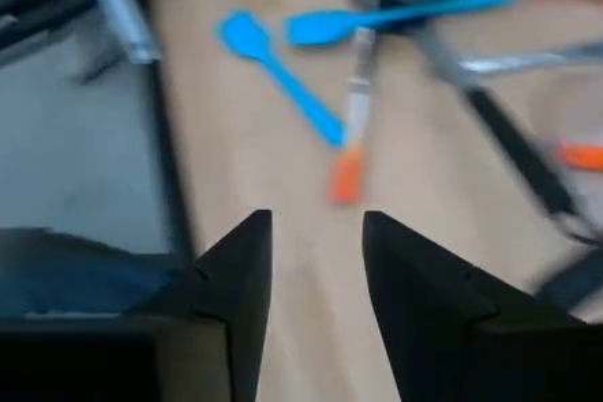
gripper advance to level with the blue spatulas at x=289, y=78 - 33 centimetres
